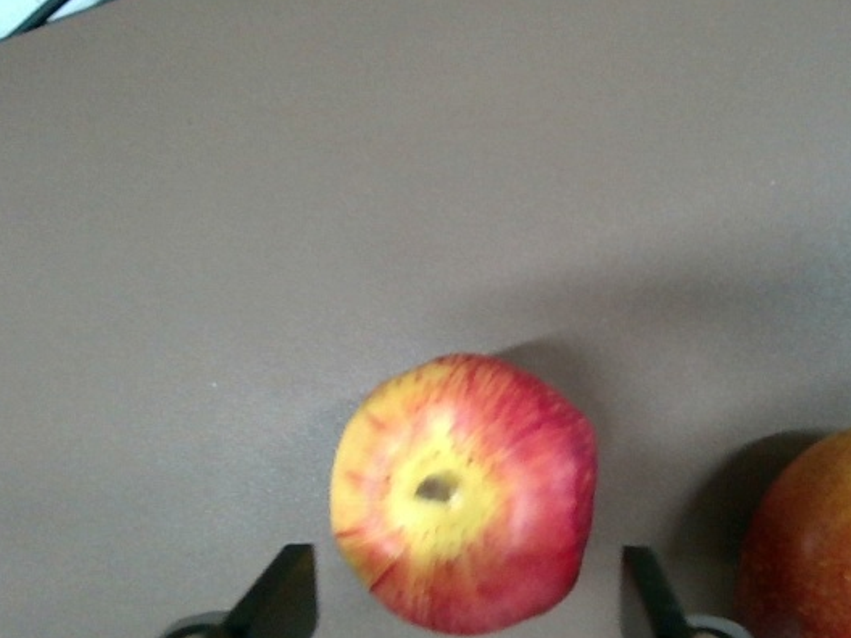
The apple at x=464, y=492 measures 7 centimeters across.
In camera coordinates, the apple at x=464, y=492 has a depth of 15 centimeters.
